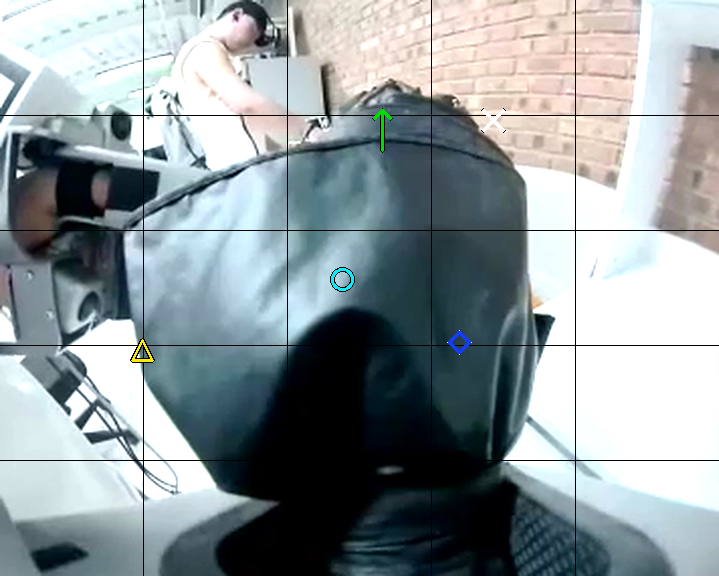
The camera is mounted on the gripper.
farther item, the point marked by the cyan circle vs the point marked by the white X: the point marked by the white X
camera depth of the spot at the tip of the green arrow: 0.075 m
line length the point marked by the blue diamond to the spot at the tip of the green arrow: 0.061 m
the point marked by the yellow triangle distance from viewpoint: 0.067 m
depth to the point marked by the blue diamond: 0.060 m
